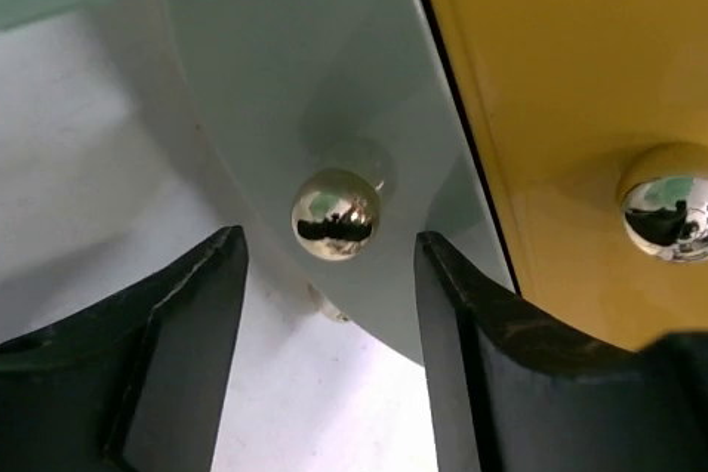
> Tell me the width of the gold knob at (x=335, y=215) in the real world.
Approximately 2.2 centimetres
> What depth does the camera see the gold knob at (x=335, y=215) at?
Approximately 13.5 centimetres
